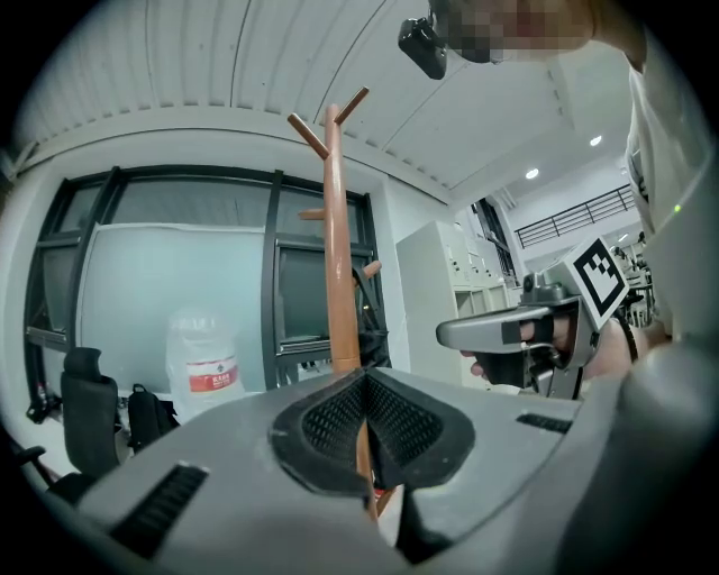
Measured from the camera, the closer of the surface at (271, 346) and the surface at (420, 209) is the surface at (271, 346).
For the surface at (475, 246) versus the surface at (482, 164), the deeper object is the surface at (482, 164).
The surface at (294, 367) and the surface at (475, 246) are 5.8 feet apart.
